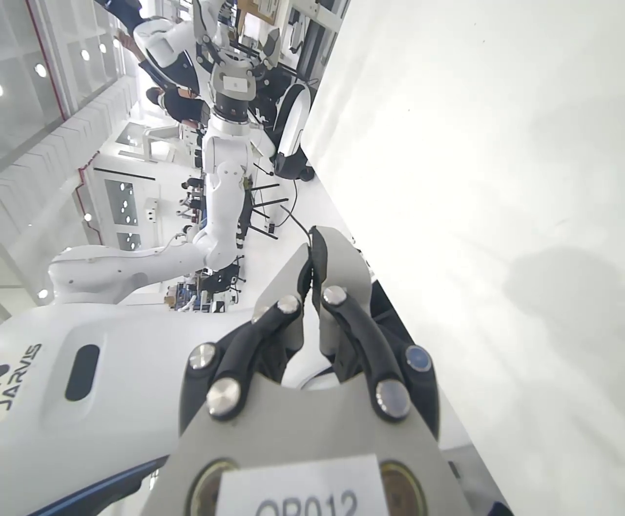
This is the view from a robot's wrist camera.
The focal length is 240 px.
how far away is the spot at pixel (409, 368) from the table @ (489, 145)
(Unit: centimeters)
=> Around 24.6 cm, point to point.
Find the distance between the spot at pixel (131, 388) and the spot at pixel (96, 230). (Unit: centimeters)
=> The distance is about 642.5 cm.
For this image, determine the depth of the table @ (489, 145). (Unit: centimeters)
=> 21.5 cm or so.
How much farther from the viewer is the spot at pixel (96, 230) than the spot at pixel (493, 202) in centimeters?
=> Estimated 454.4 cm.
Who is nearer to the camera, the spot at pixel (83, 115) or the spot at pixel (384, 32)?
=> I'd say the spot at pixel (384, 32).
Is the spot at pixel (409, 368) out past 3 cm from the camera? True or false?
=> true
